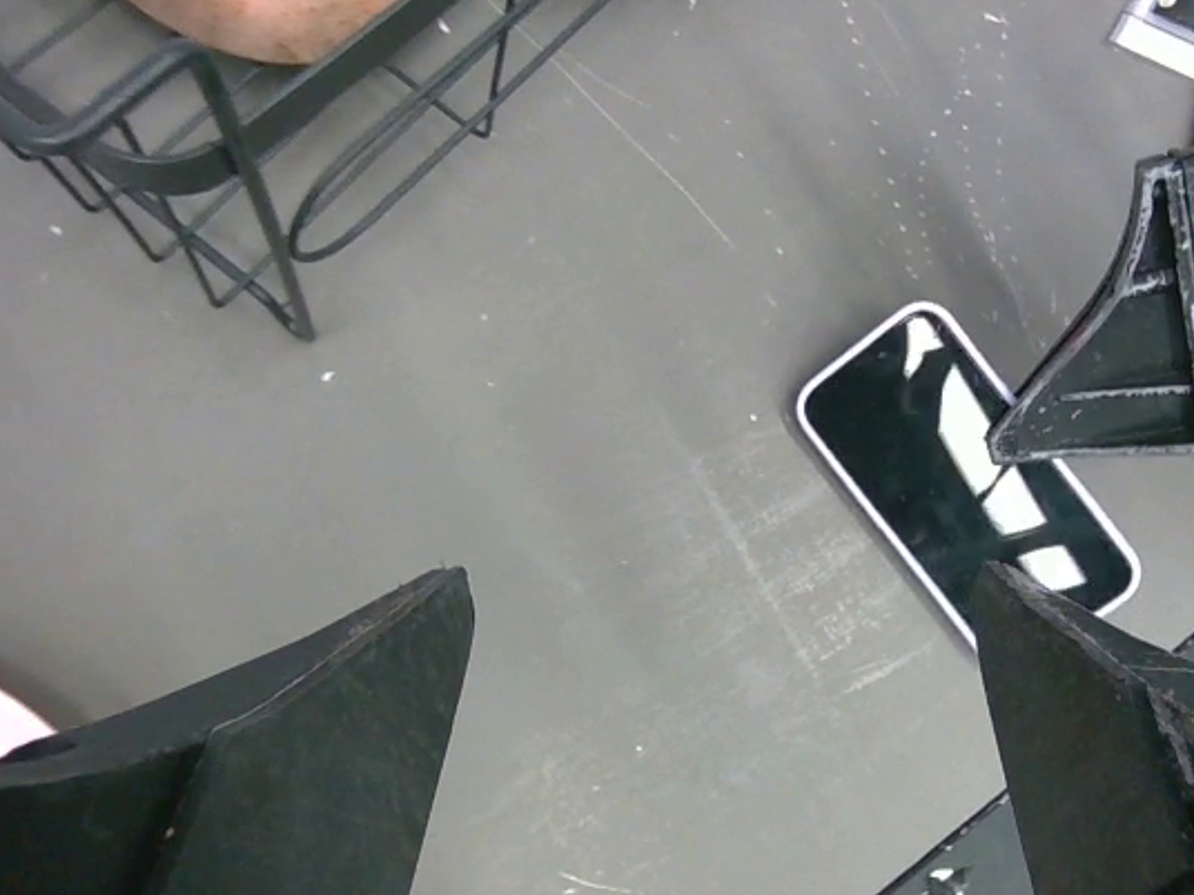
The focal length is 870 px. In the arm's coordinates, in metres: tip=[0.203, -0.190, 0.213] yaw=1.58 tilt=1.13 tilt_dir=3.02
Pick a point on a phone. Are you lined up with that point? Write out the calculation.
Phone: pixel (896, 415)
Spot straight below the gripper: (588, 644)
Gap right in the picture: about 0.128 m
Gap up in the picture: about 0.098 m
Picture right, in the arm's axes = (cos(yaw), sin(yaw)) = (cos(1.58), sin(1.58)) = (-0.009, 1.000)
Picture up, in the arm's axes = (-sin(yaw), cos(yaw)) = (-1.000, -0.009)
Move = gap right * picture right + gap up * picture up = 0.128 * (-0.009, 1.000) + 0.098 * (-1.000, -0.009) = (-0.099, 0.127) m
Target = tip + move = (0.203, -0.190) + (-0.099, 0.127) = (0.104, -0.063) m
Length of the move = sqrt((-0.099)^2 + 0.127^2) = 0.161 m
Lined up (within 0.02 m)? 0.161 >= 0.02, so no
